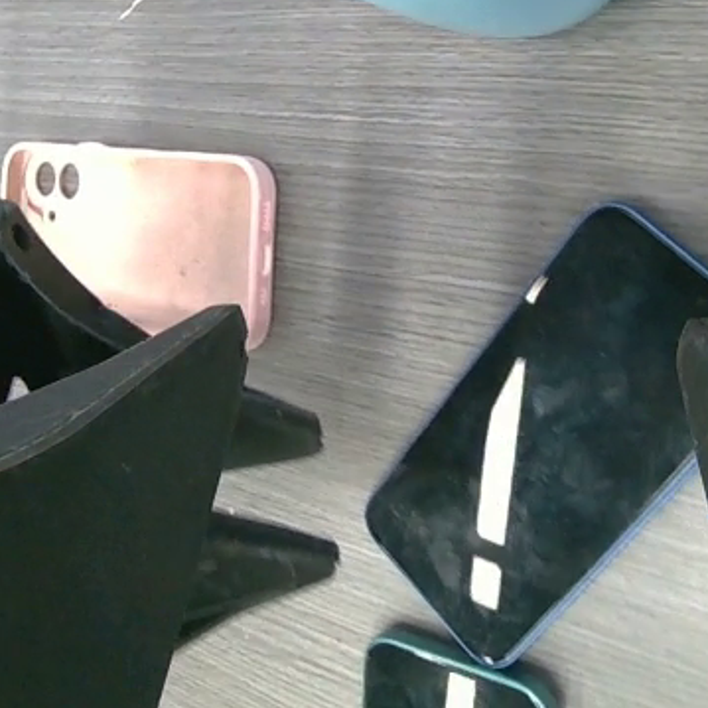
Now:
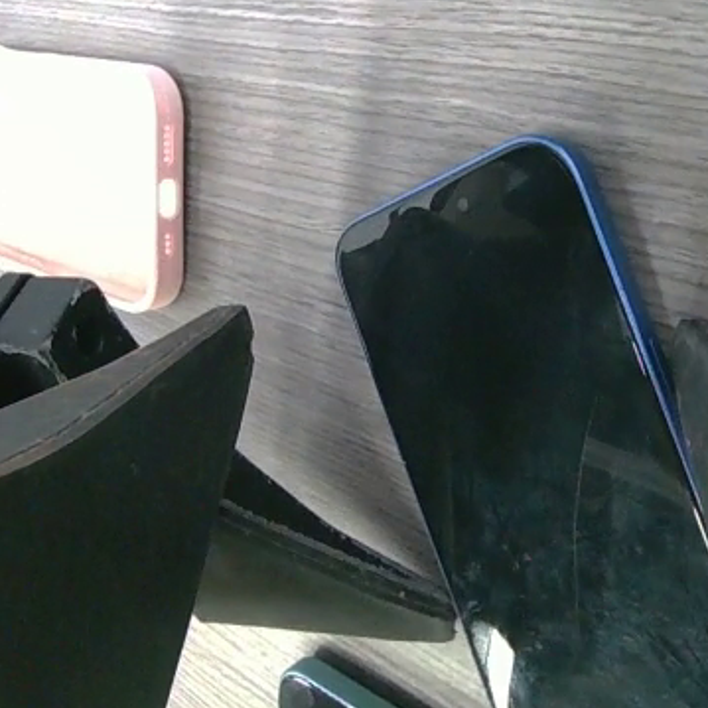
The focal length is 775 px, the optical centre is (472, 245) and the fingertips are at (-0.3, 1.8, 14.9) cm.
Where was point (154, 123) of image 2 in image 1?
[253, 200]
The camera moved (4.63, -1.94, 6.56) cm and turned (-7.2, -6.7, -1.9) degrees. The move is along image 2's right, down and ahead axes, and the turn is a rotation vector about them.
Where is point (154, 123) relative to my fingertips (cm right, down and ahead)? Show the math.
In image 1: (253, 200)
Lens distortion: small
Corrected for the turn = (253, 200) rotated by (7.2, 6.7, 1.9) degrees = (349, 98)
Shift in x = 349 − 154 = 195 px
Pixels from centre = 349 − 472 = -123 px
Depth = (focal length × move right − pixels from centre × move ahead) / shift = (775 × 4.63 − (-123) × 6.56) / 195 = (3588.25 − (-806.88)) / 195 = 4395.13 / 195 = 22.5 cm
Right of the camera = (x − centre x) × depth / focal length = (154 − 472) × 22.5 / 775 = -9.2 cm
Down from the camera = (y − centre y) × depth / focal length = (123 − 245) × 22.5 / 775 = -3.5 cm
From the fingertips = (right, down, depth) − fingertips = (-9.2, -3.5, 22.5) − (-0.3, 1.8, 14.9) = (-8.9, -5.3, 7.6) cm
Between the fingers? no
